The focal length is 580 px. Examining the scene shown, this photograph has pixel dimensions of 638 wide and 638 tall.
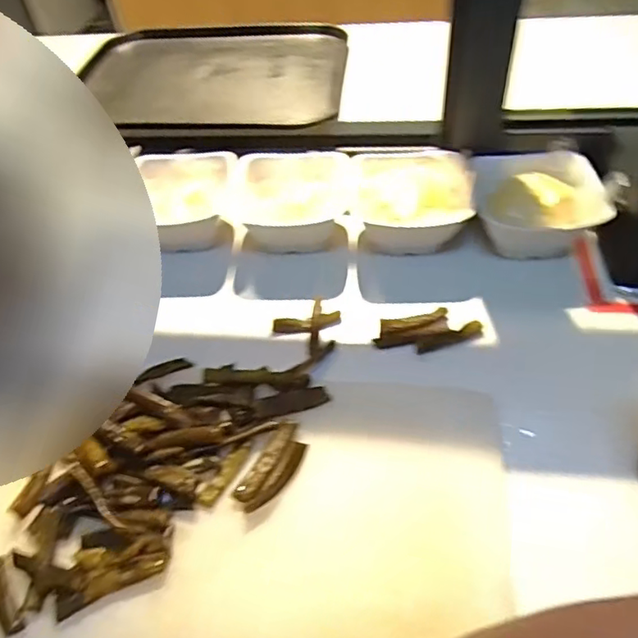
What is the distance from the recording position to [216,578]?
0.47 m

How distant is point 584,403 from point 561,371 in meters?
0.04

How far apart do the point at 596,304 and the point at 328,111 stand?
0.46 m

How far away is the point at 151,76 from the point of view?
924 mm

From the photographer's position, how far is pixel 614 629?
0.853ft

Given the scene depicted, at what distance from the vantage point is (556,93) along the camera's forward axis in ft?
2.30

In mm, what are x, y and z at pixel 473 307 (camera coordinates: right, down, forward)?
(181, -13, 676)

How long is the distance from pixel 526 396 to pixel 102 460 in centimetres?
41.7

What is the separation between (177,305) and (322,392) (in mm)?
212

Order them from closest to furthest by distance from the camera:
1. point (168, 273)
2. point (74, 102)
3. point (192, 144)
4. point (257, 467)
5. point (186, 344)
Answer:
point (74, 102), point (257, 467), point (186, 344), point (168, 273), point (192, 144)

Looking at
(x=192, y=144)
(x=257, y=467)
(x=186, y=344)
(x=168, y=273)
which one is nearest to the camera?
(x=257, y=467)

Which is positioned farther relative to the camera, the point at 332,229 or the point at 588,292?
the point at 332,229

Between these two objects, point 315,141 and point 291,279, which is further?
point 315,141

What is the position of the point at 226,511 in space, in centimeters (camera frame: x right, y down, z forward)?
(-8.1, 16.9, 50.7)

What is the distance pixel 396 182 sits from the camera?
748mm

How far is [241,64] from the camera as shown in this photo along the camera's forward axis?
93.6cm

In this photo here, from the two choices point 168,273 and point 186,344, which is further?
point 168,273

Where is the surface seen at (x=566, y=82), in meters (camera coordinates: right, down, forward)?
(0.295, -0.282, 0.688)

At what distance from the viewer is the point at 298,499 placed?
0.51 m

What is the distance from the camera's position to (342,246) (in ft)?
2.51

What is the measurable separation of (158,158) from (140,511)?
505mm

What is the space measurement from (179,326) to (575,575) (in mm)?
459

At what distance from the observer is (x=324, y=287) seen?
721mm
